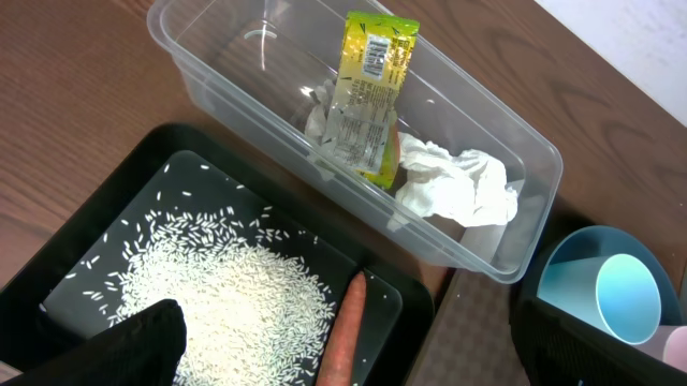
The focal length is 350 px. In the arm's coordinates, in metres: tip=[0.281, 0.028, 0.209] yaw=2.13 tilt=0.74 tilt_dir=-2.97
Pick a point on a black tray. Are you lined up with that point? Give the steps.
Black tray: at (39, 332)
Going straight down, the gripper lands at: (262, 284)
Error right in the image ≈ -0.151 m
Error up in the image ≈ -0.033 m
Image right, in the arm's axes = (cos(yaw), sin(yaw)) = (cos(2.13), sin(2.13)) = (-0.531, 0.848)
Image up, in the arm's axes = (-sin(yaw), cos(yaw)) = (-0.848, -0.531)
Move = error right * image right + error up * image up = -0.151 * (-0.531, 0.848) + (-0.033) * (-0.848, -0.531) = (0.108, -0.111) m
Goal = tip + move = (0.281, 0.028) + (0.108, -0.111) = (0.389, -0.083) m
Length of the move = sqrt(0.108^2 + (-0.111)^2) = 0.155 m
Lined up (within 0.02 m)? 0.155 >= 0.02, so no
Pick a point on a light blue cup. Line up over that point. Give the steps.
Light blue cup: at (595, 284)
Going straight down, the gripper lands at: (262, 284)
Error right in the image ≈ 0.268 m
Error up in the image ≈ 0.002 m
Image right, in the arm's axes = (cos(yaw), sin(yaw)) = (cos(2.13), sin(2.13)) = (-0.531, 0.848)
Image up, in the arm's axes = (-sin(yaw), cos(yaw)) = (-0.848, -0.531)
Move = error right * image right + error up * image up = 0.268 * (-0.531, 0.848) + 0.002 * (-0.848, -0.531) = (-0.144, 0.226) m
Goal = tip + move = (0.281, 0.028) + (-0.144, 0.226) = (0.137, 0.254) m
Length of the move = sqrt((-0.144)^2 + 0.226^2) = 0.268 m
Lined up to begin with (within 0.02 m)? 0.268 >= 0.02, so no
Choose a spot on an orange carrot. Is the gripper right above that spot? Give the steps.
Orange carrot: at (337, 365)
Going straight down, the gripper lands at: (262, 284)
Error right in the image ≈ 0.061 m
Error up in the image ≈ -0.062 m
Image right, in the arm's axes = (cos(yaw), sin(yaw)) = (cos(2.13), sin(2.13)) = (-0.531, 0.848)
Image up, in the arm's axes = (-sin(yaw), cos(yaw)) = (-0.848, -0.531)
Move = error right * image right + error up * image up = 0.061 * (-0.531, 0.848) + (-0.062) * (-0.848, -0.531) = (0.020, 0.085) m
Goal = tip + move = (0.281, 0.028) + (0.020, 0.085) = (0.301, 0.113) m
Length of the move = sqrt(0.020^2 + 0.085^2) = 0.087 m
Lined up (within 0.02 m)? 0.087 >= 0.02, so no
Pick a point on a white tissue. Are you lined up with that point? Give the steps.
White tissue: at (454, 188)
Going straight down, the gripper lands at: (262, 284)
Error right in the image ≈ 0.155 m
Error up in the image ≈ 0.085 m
Image right, in the arm's axes = (cos(yaw), sin(yaw)) = (cos(2.13), sin(2.13)) = (-0.531, 0.848)
Image up, in the arm's axes = (-sin(yaw), cos(yaw)) = (-0.848, -0.531)
Move = error right * image right + error up * image up = 0.155 * (-0.531, 0.848) + 0.085 * (-0.848, -0.531) = (-0.154, 0.086) m
Goal = tip + move = (0.281, 0.028) + (-0.154, 0.086) = (0.127, 0.114) m
Length of the move = sqrt((-0.154)^2 + 0.086^2) = 0.176 m
Lined up (within 0.02 m)? 0.176 >= 0.02, so no
